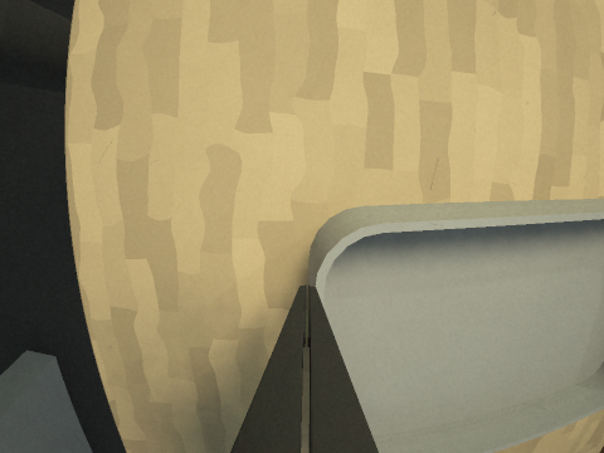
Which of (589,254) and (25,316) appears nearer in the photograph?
(589,254)

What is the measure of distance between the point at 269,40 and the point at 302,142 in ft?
0.180

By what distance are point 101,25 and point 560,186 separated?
0.290 meters

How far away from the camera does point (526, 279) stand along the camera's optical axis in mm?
196

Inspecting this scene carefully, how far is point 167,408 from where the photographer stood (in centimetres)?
20.9

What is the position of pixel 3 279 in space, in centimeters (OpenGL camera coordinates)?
(-103.1, -18.4, -91.5)

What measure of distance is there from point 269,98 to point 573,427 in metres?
0.403

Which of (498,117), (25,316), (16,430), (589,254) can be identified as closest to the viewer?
(498,117)

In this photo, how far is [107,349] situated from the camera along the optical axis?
19.6 centimetres

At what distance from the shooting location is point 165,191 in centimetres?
17.5

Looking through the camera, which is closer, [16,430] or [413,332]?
[413,332]

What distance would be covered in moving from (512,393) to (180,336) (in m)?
0.243

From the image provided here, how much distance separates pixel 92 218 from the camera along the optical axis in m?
0.176

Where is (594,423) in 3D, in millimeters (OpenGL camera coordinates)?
(317, -214, -251)

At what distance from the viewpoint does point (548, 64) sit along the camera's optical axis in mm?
167

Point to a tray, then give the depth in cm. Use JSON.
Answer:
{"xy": [490, 313], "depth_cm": 20.0}

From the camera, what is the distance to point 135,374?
0.660 feet

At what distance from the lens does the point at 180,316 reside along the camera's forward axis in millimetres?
192
